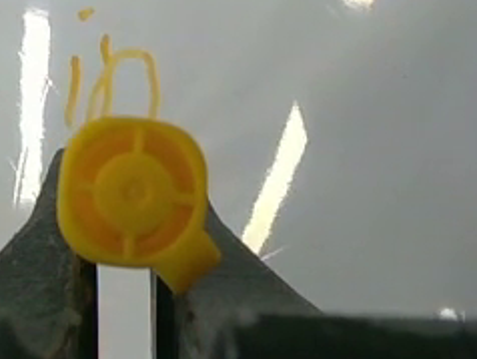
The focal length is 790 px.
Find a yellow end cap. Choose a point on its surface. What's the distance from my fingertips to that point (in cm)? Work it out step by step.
Where the fingertips would meet: pixel (128, 171), depth ≈ 14.9 cm
Yellow end cap: pixel (133, 197), depth ≈ 8.3 cm
Ahead = object depth - fingertip depth = 8.3 - 14.9 = -6.6 cm
Right of the fingertips ≈ 0.1 cm
Down from the fingertips ≈ -0.5 cm
Distance = √(ahead² + right² + down²) = √((-6.6)² + 0.1² + (-0.5)²) = 6.6 cm
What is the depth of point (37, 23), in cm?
26.2
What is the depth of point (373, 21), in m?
0.22
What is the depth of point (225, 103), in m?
0.24
